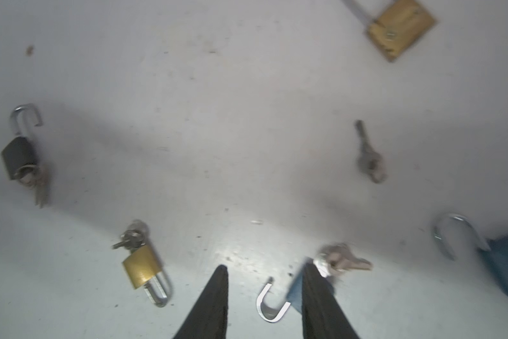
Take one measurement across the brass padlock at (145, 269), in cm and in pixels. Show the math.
Physical size ≈ 6.9 cm
Opposite edges: (126, 231), (163, 305)
Apparent size = √((163 − 126)² + (305 − 231)²) = 83 px
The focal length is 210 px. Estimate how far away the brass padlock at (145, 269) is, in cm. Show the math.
Depth = focal length × physical size ÷ apparent size = 210 × 6.9 ÷ 83 = 17.5 cm
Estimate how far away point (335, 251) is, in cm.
14.6
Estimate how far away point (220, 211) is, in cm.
17.0
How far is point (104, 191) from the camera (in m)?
0.202
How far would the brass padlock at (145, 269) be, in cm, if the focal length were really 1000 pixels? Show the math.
Depth = focal length × physical size ÷ apparent size = 1000 × 6.9 ÷ 83 = 83.1 cm
